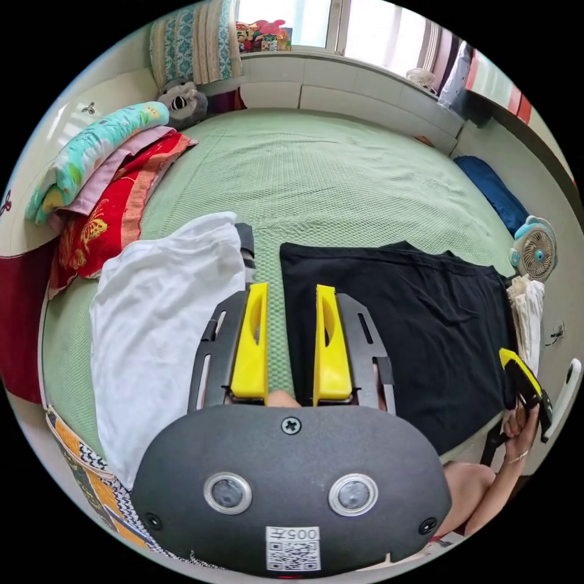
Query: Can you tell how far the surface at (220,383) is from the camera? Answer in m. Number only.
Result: 0.062
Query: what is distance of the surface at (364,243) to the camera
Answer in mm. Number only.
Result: 255
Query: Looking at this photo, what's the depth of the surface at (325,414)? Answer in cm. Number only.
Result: 4.9
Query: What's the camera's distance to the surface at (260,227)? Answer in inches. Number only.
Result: 9.9
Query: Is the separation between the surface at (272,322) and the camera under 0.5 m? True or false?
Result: true
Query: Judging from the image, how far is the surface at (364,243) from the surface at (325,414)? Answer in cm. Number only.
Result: 26.2
